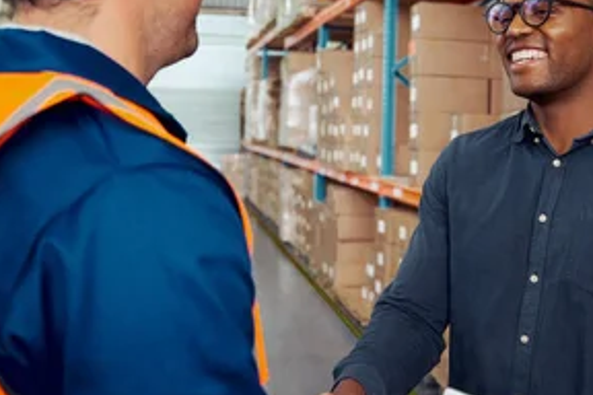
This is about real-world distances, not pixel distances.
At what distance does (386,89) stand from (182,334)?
192 inches

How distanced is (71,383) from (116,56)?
42 centimetres

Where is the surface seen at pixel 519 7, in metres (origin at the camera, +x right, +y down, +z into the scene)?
(0.49, -0.42, 1.73)

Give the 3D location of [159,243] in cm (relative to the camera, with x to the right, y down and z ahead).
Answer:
(-12, 4, 77)

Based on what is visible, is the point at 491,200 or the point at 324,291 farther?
the point at 324,291

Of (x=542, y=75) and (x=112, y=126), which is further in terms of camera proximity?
(x=542, y=75)

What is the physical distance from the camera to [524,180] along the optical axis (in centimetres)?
165

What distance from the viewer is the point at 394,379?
5.43 feet

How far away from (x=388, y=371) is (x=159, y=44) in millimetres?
878

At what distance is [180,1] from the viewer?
3.52 feet

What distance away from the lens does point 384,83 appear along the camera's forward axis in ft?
18.2

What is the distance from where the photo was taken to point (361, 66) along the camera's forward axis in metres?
5.96

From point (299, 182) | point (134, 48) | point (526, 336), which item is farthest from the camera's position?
point (299, 182)

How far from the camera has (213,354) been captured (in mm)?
773

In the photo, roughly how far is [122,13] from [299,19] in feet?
24.9

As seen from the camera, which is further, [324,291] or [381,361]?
[324,291]

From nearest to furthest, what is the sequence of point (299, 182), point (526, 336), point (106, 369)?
point (106, 369) < point (526, 336) < point (299, 182)

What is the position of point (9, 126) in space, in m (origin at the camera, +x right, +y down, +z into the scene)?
(-0.26, -0.07, 0.80)

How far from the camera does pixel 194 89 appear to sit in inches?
636

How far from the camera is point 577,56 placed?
1.65 meters

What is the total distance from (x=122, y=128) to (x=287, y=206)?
29.1ft

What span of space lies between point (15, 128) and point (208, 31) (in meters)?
16.0

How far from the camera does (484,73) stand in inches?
187
